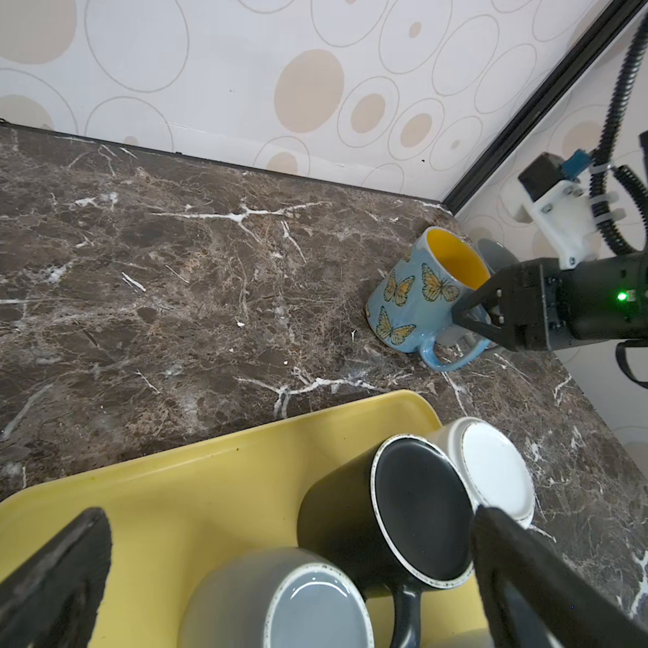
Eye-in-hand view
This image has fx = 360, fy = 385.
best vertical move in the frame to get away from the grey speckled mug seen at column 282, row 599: up
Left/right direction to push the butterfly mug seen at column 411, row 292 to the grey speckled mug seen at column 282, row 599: left.
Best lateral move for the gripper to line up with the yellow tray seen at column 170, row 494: left.
